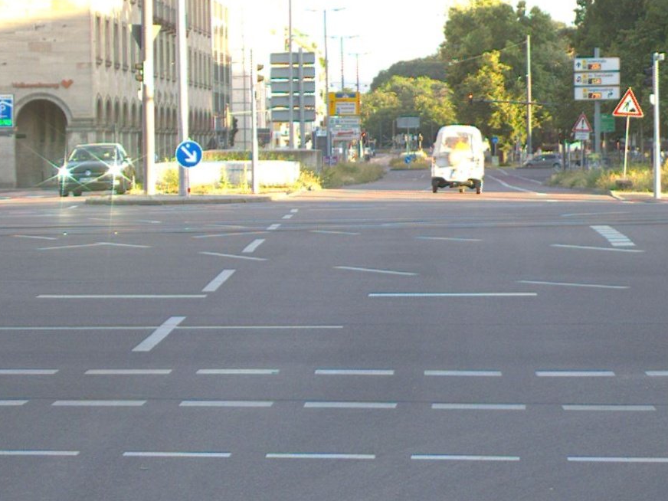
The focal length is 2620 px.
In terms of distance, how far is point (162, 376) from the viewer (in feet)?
53.8

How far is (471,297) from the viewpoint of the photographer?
22.8m

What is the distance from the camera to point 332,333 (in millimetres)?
19212

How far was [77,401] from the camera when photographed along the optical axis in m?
15.0

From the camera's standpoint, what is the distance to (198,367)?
16901 millimetres

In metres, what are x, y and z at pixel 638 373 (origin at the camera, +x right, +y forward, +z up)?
(1.93, 16.55, -0.77)

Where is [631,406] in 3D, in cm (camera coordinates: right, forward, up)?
(169, 1487, -88)

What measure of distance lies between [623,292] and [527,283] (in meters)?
1.36

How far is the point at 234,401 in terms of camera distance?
592 inches

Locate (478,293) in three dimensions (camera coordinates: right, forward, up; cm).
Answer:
(127, 2311, -37)

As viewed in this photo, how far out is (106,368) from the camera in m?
16.9

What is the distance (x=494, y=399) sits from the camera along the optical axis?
15.2 metres

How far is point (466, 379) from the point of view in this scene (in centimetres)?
1623
